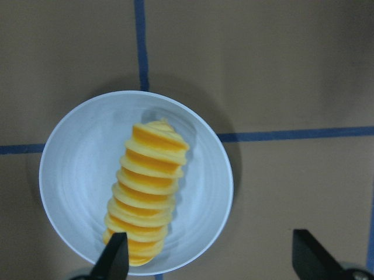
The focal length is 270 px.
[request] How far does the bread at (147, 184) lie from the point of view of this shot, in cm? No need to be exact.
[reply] ~25 cm
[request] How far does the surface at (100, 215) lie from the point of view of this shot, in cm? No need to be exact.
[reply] ~31 cm
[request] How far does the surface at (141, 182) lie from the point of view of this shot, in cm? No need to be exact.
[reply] ~25 cm
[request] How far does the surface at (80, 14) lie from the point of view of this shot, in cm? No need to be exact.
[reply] ~27 cm
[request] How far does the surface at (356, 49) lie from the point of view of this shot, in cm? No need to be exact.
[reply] ~26 cm
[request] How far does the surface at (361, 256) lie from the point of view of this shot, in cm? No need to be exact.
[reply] ~30 cm
